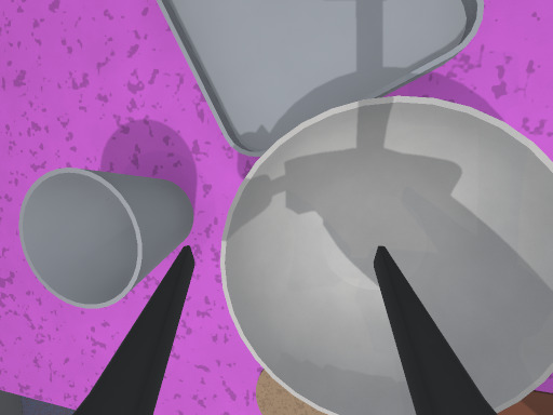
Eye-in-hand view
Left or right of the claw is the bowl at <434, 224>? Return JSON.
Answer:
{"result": "right"}
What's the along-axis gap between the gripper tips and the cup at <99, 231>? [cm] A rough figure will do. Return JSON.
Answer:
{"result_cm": 9}
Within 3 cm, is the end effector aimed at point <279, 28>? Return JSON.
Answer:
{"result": false}
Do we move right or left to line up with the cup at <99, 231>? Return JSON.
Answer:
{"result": "left"}
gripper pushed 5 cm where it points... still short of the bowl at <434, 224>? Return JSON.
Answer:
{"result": true}
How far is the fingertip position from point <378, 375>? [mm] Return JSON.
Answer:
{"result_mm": 149}
